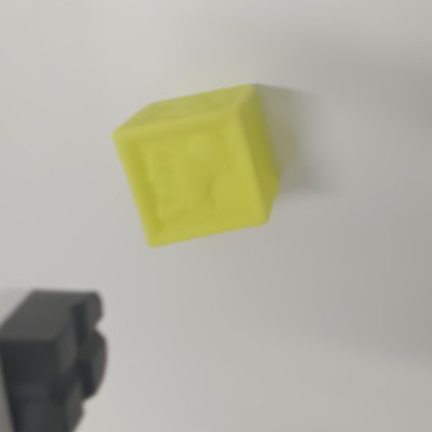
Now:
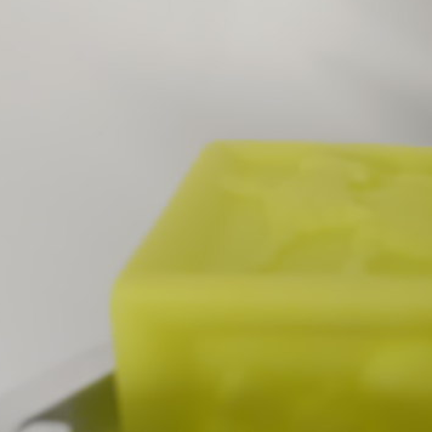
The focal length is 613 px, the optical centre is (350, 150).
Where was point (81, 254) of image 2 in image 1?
[51, 275]
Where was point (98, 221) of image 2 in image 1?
[56, 249]
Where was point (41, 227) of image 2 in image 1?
[18, 263]
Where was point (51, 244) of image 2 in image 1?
[28, 273]
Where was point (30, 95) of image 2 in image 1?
out of view
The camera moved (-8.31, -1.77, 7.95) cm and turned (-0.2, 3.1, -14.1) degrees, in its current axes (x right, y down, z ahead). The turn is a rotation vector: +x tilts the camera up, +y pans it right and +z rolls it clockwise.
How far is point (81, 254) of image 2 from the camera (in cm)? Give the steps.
Same point in image 1: (51, 275)
Lens distortion: small
With the camera's turn undone = (51, 275) rotated by (0.2, -3.1, 14.1) degrees = (-13, 194)
Parallax in x = -13 − 81 = -94 px
Pixels from centre = -13 − 350 = -363 px
Depth = (focal length × move right − pixels from centre × move ahead) / parallax = (613 × (-8.31) − (-363) × 7.95) / (-94) = (-5094.03 − (-2885.85)) / (-94) = -2208.18 / (-94) = 23.5 cm
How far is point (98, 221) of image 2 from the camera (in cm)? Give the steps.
Same point in image 1: (56, 249)
Lens distortion: small
With the camera's turn undone = (56, 249) rotated by (0.2, -3.1, 14.1) degrees = (-1, 169)
Parallax in x = -1 − 98 = -99 px
Pixels from centre = -1 − 350 = -351 px
Depth = (focal length × move right − pixels from centre × move ahead) / parallax = (613 × (-8.31) − (-351) × 7.95) / (-99) = (-5094.03 − (-2790.45)) / (-99) = -2303.58 / (-99) = 23.3 cm
